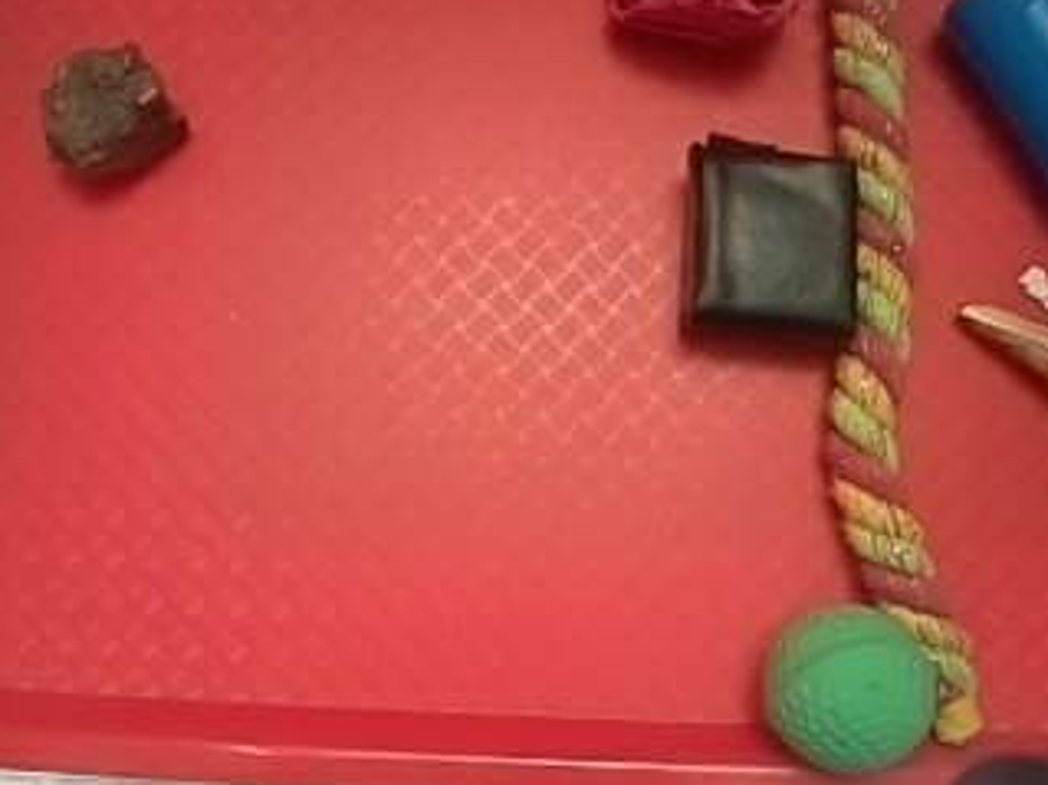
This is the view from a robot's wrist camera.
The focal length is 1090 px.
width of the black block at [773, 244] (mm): 42
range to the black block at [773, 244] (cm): 27.6
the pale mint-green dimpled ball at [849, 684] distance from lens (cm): 26.2
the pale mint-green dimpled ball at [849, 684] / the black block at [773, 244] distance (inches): 4.4
